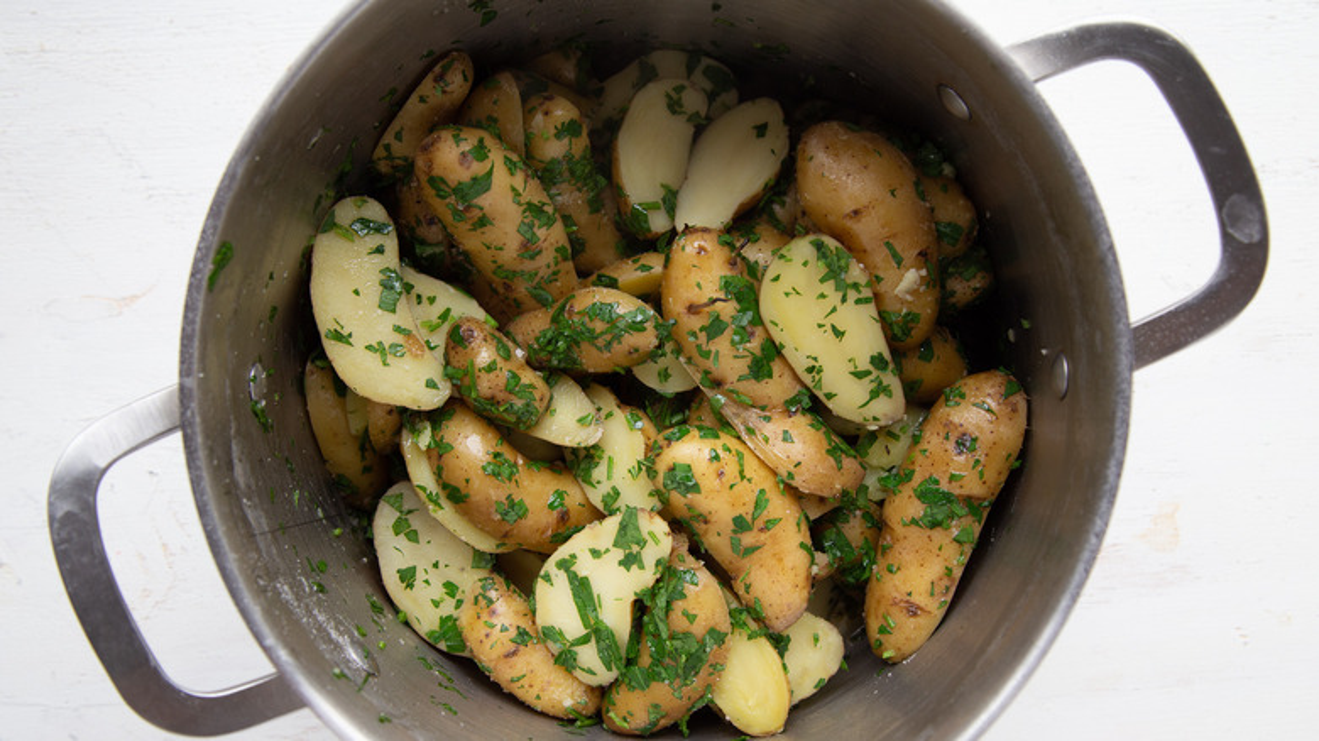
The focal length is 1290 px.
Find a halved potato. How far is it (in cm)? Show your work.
Position in the image: (371, 310)
Edge pixels: (335, 203), (410, 408)
Size in the image = √((410 - 335)² + (408 - 203)²) = 218 px
True size ≈ 5.7 cm
Depth = focal length · true size / size in the image = 1290 · 5.7 / 218 = 33.7 cm
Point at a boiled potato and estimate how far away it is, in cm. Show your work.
Position in the image: (941, 510)
Edge pixels: (880, 655), (998, 371)
Size in the image = √((998 - 880)² + (655 - 371)²) = 308 px
True size ≈ 8.2 cm
Depth = focal length · true size / size in the image = 1290 · 8.2 / 308 = 34.3 cm
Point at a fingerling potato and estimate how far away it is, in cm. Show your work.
Position in the image: (875, 220)
Edge pixels: (824, 124), (930, 330)
Size in the image = √((930 - 824)² + (330 - 124)²) = 232 px
True size ≈ 6.2 cm
Depth = focal length · true size / size in the image = 1290 · 6.2 / 232 = 34.5 cm
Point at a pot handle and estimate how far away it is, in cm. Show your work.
Position in the image: (1211, 161)
Edge pixels: (1120, 22), (1235, 313)
Size in the image = √((1235 - 1120)² + (313 - 22)²) = 313 px
True size ≈ 7.5 cm
Depth = focal length · true size / size in the image = 1290 · 7.5 / 313 = 30.9 cm
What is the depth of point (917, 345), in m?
0.36
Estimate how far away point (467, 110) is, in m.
0.35
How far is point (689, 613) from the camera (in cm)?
33.2
